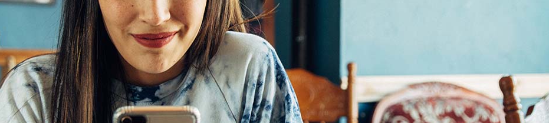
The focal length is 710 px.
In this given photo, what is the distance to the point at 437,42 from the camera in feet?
7.38

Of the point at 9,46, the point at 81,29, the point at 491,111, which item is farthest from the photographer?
the point at 9,46

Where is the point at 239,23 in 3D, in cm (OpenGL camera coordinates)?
(-5, 5, -100)

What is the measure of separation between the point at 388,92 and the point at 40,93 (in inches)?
55.8

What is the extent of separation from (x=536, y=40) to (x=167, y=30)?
192 cm

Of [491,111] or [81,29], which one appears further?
[491,111]

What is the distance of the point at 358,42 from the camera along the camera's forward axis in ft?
6.94

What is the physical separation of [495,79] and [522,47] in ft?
0.56

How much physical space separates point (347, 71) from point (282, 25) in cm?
33

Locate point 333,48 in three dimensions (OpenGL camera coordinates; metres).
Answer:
(0.17, 0.04, -2.14)

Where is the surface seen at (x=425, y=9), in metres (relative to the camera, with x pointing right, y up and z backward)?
(0.46, 0.16, -2.21)

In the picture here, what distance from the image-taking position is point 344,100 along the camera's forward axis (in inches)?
73.1

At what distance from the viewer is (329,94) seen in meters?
1.84

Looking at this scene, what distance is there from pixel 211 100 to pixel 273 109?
0.09 meters

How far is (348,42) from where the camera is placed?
2.10 meters

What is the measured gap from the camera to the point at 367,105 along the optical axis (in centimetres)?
216

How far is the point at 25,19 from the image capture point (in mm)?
5489

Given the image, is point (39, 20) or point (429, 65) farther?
point (39, 20)

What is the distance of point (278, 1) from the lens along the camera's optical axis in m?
2.35

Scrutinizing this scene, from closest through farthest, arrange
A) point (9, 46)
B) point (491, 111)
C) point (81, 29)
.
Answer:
point (81, 29)
point (491, 111)
point (9, 46)

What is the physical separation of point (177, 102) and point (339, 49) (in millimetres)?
1230

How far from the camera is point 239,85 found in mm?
945

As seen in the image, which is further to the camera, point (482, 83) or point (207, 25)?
point (482, 83)
